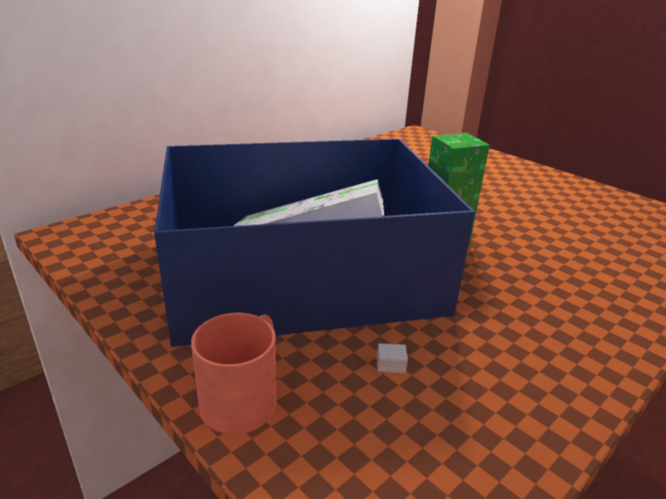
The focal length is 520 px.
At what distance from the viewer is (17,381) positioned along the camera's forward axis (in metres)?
1.71

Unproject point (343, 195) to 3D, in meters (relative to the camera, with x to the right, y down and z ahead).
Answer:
(0.016, -0.081, 0.783)

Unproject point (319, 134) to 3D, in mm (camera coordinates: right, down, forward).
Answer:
(-37, -309, 1398)

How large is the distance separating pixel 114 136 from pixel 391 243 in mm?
647

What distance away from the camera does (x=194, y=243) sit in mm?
613

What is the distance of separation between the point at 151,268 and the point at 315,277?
0.32 meters

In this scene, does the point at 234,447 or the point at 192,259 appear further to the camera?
the point at 192,259

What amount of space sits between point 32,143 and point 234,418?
67.6cm

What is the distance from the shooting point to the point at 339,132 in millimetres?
1448

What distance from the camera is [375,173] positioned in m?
0.95

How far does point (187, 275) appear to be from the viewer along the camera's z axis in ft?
2.08

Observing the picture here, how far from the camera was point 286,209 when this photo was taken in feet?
2.71

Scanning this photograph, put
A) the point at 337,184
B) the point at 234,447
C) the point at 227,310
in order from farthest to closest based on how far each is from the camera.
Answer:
the point at 337,184, the point at 227,310, the point at 234,447

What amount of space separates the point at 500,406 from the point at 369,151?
49.4cm

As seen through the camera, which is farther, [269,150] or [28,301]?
[28,301]

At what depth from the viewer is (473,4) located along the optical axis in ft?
7.26

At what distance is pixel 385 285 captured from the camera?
2.322 feet
